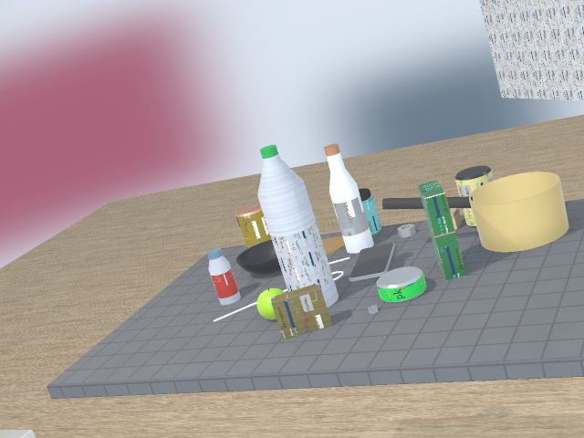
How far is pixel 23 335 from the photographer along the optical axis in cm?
502.0

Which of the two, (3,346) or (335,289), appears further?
(3,346)

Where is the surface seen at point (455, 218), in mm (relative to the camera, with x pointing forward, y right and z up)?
(1801, 337, 1)

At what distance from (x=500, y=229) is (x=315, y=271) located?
347mm

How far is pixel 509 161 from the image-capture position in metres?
5.43

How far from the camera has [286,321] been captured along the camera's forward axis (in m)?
1.52

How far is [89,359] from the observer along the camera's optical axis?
1.72m

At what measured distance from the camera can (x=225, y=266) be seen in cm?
176.6

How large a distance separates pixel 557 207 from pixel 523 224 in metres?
0.07

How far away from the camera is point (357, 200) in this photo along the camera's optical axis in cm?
182.3

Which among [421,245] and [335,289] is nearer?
[335,289]

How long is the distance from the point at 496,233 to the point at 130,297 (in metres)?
3.75

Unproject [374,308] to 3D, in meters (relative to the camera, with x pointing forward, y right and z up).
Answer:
(1.522, 0.144, -0.156)

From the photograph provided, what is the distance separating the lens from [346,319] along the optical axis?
153.4 centimetres

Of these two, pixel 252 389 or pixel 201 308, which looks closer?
pixel 252 389

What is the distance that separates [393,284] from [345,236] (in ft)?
1.10

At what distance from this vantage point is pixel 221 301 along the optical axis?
178.8cm
